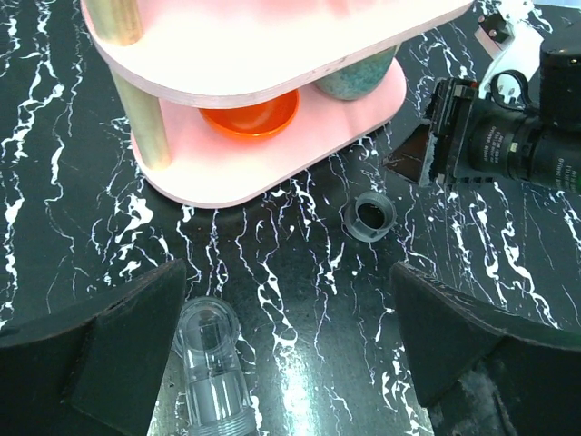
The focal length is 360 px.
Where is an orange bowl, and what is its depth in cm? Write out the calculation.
Location: (259, 122)
Opposite edges: (212, 127), (296, 111)
Size in the image = sqrt((296 - 212)^2 + (127 - 111)^2) = 86 px
Real size: about 9.1 cm
Distance from the camera = focal length * real size / size in the image = 360 * 9.1 / 86 = 38.1 cm
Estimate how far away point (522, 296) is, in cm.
44.8
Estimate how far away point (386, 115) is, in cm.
48.2
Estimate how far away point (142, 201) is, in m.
0.400
